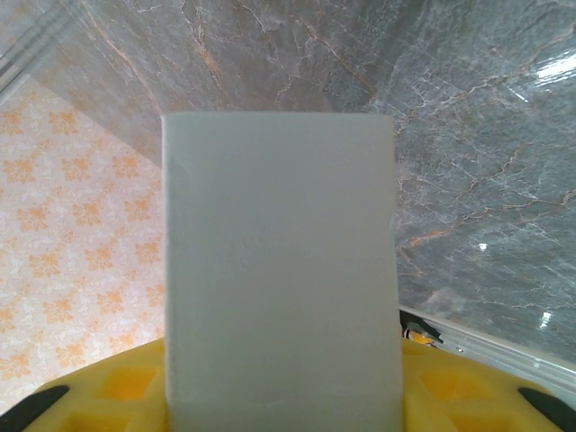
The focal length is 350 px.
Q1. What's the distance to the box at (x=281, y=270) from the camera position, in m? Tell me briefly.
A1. 0.061 metres from the camera.

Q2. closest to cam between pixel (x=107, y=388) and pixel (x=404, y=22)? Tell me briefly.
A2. Pixel (x=107, y=388) sits closer.

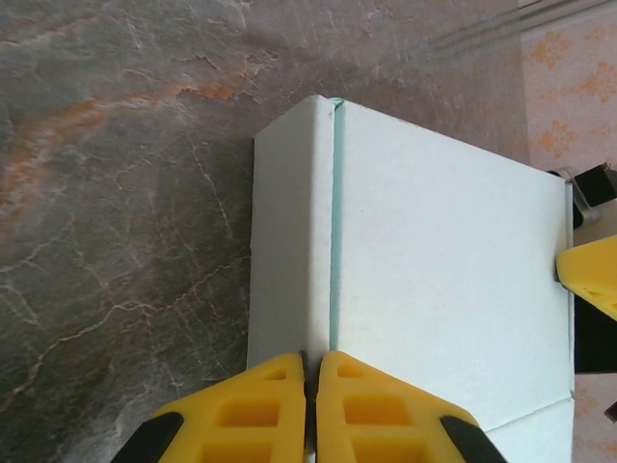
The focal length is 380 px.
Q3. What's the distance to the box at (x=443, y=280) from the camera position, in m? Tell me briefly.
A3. 0.122 metres from the camera.

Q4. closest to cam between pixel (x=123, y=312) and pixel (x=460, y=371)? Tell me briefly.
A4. Pixel (x=123, y=312) sits closer.

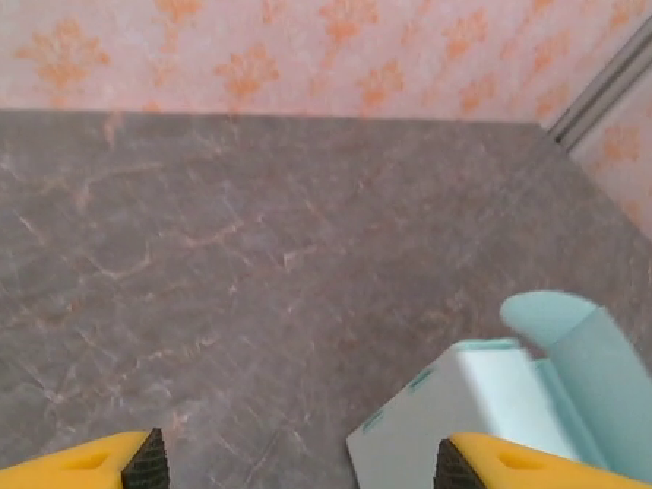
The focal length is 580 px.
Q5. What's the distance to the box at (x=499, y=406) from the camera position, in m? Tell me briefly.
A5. 0.237 metres from the camera.

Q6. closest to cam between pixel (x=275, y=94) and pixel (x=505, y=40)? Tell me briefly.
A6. Pixel (x=275, y=94) sits closer.

